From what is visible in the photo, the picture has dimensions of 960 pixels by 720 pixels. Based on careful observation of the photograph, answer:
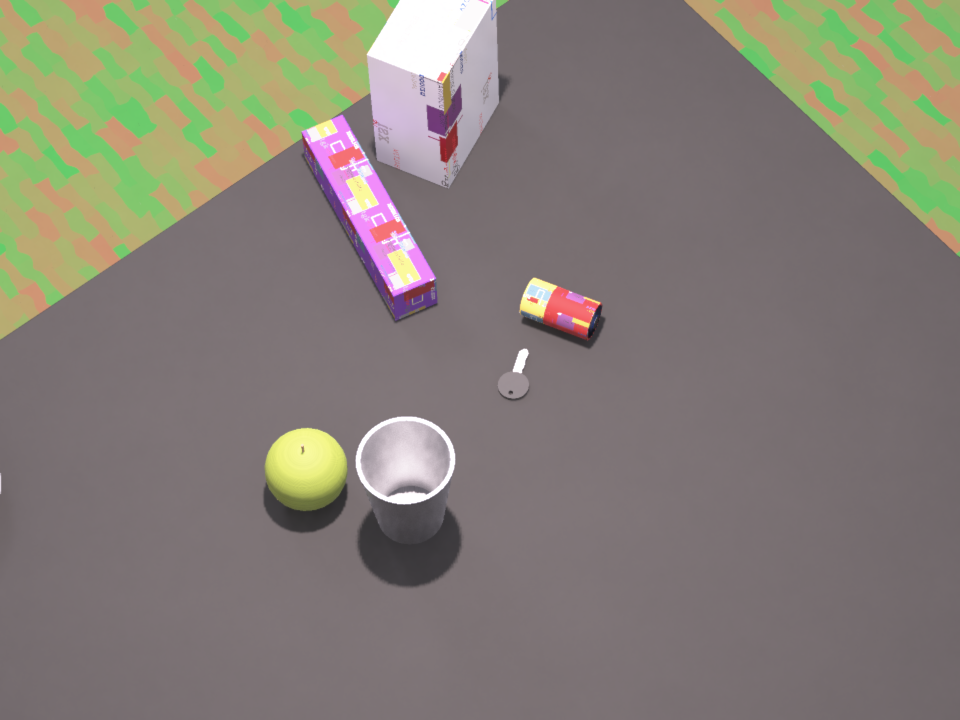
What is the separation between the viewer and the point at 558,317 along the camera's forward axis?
2.385m

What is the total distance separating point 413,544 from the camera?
2.312 m

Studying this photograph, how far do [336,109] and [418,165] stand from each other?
100.8 cm

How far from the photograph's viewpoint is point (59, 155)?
11.289 ft

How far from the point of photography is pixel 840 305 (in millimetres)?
2415

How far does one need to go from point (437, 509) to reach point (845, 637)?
0.334 m

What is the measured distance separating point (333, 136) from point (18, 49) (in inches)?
45.63

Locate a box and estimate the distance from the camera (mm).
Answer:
(369, 217), 2422 mm

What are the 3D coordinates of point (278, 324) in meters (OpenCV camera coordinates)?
(-0.168, -0.030, 2.418)

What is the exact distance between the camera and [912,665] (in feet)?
7.378

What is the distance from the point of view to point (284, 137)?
3.447 metres

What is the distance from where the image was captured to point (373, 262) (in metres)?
2.405

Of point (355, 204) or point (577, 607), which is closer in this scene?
point (577, 607)

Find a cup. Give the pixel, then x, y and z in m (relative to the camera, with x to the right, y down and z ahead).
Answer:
(407, 477), at (-0.058, 0.094, 2.324)

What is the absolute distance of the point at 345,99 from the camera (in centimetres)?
347.3

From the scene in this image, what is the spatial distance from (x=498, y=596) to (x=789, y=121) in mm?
519

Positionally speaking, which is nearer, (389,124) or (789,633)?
(789,633)

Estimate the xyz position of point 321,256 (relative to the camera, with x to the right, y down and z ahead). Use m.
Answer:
(-0.134, -0.088, 2.451)
